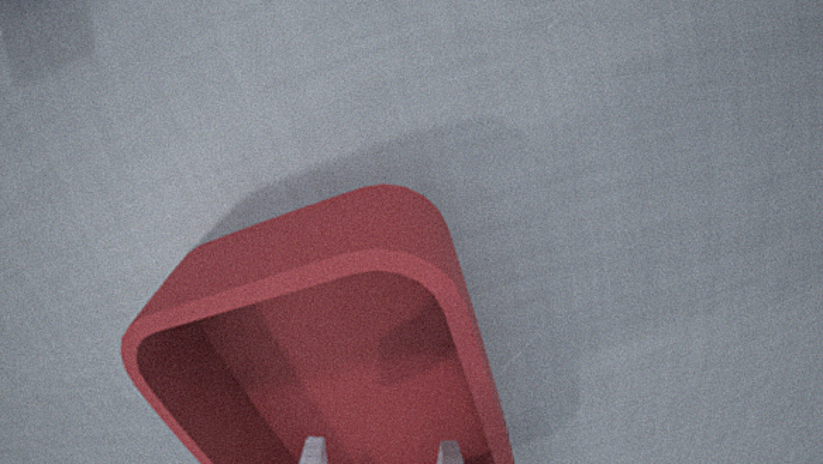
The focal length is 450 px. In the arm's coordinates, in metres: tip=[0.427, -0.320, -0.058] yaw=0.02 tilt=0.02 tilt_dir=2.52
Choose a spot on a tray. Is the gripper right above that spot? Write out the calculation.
Tray: pixel (331, 368)
Spot straight below the gripper: (385, 389)
Gap right in the image: about -0.015 m
Gap up in the image: about 0.007 m
Image right, in the arm's axes = (cos(yaw), sin(yaw)) = (cos(0.02), sin(0.02)) = (1.000, 0.020)
Image up, in the arm's axes = (-sin(yaw), cos(yaw)) = (-0.020, 1.000)
Move = gap right * image right + gap up * image up = -0.015 * (1.000, 0.020) + 0.007 * (-0.020, 1.000) = (-0.015, 0.007) m
Goal = tip + move = (0.427, -0.320) + (-0.015, 0.007) = (0.412, -0.313) m
Distance to move = sqrt((-0.015)^2 + 0.007^2) = 0.017 m
Lined up (within 0.02 m)? 0.017 < 0.02, so yes
